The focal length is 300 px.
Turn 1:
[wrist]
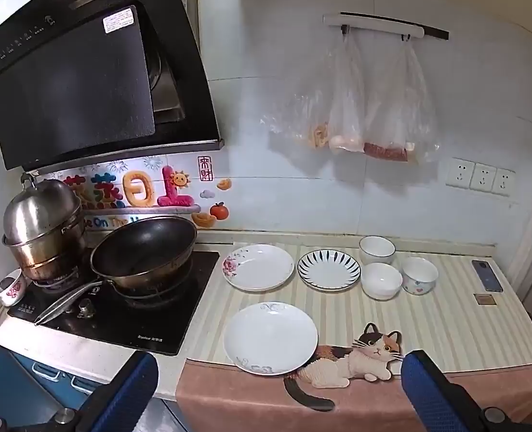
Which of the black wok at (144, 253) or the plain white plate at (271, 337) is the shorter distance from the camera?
plain white plate
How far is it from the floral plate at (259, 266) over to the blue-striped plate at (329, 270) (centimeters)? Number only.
20.8
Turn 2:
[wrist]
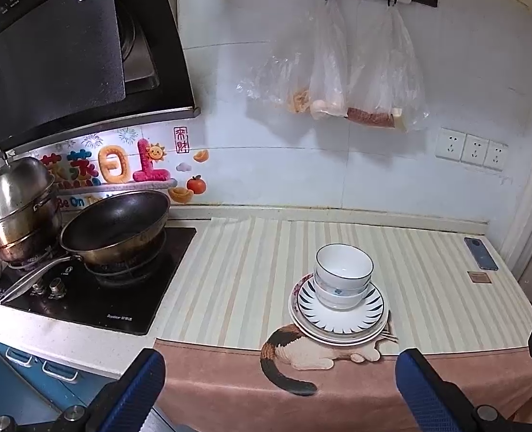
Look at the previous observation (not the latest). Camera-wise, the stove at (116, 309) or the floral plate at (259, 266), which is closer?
stove
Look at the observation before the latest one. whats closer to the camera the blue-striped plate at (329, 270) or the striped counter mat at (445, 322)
striped counter mat
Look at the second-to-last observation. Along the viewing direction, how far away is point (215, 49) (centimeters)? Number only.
69.0
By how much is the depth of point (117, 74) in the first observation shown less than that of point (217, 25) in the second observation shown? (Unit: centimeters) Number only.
10.1
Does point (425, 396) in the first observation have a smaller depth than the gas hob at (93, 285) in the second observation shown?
yes
